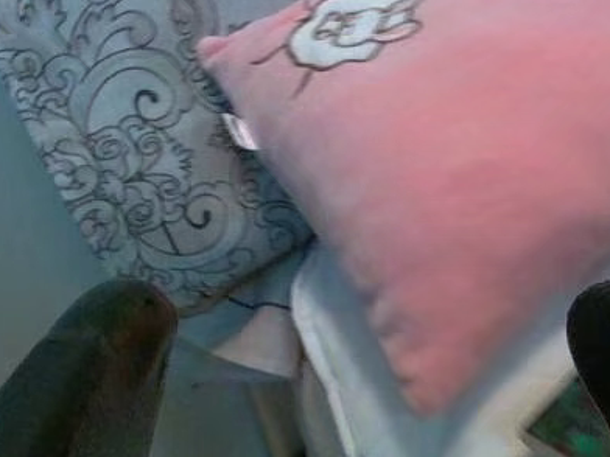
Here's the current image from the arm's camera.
camera depth of the spot at pixel (355, 336):
39.0 cm.
excess range of the spot at pixel (536, 429) relative to the spot at pixel (571, 325):
18.3 cm.
the spot at pixel (27, 2) distance to camera:
45.0 cm.
